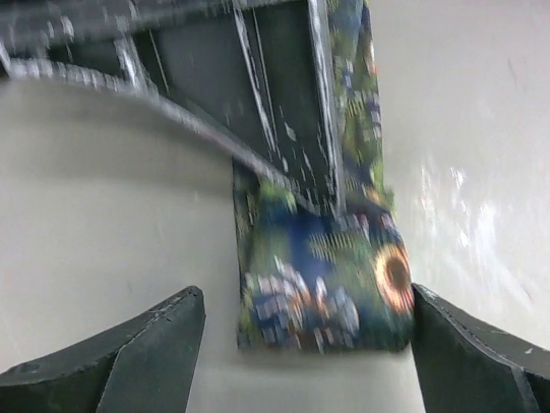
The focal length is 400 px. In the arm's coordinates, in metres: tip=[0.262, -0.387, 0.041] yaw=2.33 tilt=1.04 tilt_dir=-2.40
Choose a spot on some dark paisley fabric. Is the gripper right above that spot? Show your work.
Dark paisley fabric: pixel (326, 280)
Where the gripper would land: (303, 295)
Offset right in the image ≈ 0.007 m
Offset up in the image ≈ 0.004 m
Image right, in the arm's axes = (cos(yaw), sin(yaw)) = (cos(2.33), sin(2.33)) = (-0.688, 0.725)
Image up, in the arm's axes = (-sin(yaw), cos(yaw)) = (-0.725, -0.688)
Move = offset right × image right + offset up × image up = 0.007 × (-0.688, 0.725) + 0.004 × (-0.725, -0.688) = (-0.008, 0.002) m
New position = tip + move = (0.262, -0.387) + (-0.008, 0.002) = (0.254, -0.385) m
Distance to move = √((-0.008)² + 0.002²) = 0.008 m
Lined up (within 0.02 m)? 0.008 < 0.02, so yes
